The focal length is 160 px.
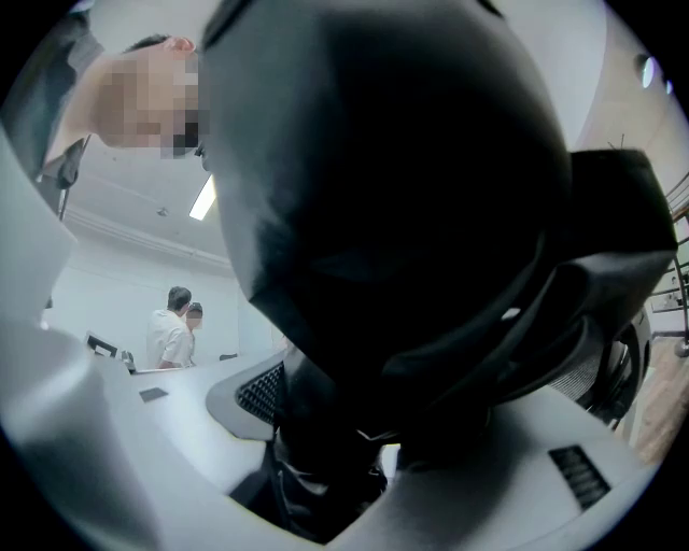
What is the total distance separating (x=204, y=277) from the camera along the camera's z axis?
2.22 metres

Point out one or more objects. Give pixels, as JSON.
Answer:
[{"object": "umbrella", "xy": [388, 194]}]

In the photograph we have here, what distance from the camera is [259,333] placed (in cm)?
191.4

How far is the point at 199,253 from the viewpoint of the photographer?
2.17 metres

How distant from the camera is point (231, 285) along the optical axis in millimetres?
2512

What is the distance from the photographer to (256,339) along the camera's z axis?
6.329 feet

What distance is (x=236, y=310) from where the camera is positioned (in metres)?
2.39
